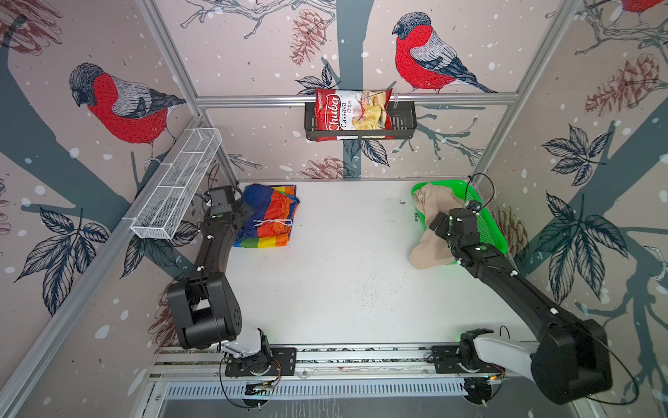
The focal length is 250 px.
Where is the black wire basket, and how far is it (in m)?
(404, 120), 0.972 m
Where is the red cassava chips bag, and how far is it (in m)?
(335, 110), 0.910 m
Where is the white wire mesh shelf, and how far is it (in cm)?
(165, 208), 73.4 cm
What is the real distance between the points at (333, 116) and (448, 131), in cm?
53.6
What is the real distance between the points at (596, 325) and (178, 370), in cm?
100.0
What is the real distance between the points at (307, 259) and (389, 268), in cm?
31.1
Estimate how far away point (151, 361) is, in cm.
74.2
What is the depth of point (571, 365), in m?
0.399
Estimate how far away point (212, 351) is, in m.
0.773
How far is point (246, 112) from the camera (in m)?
1.037
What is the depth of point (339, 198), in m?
1.158
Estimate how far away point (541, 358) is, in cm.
42.8
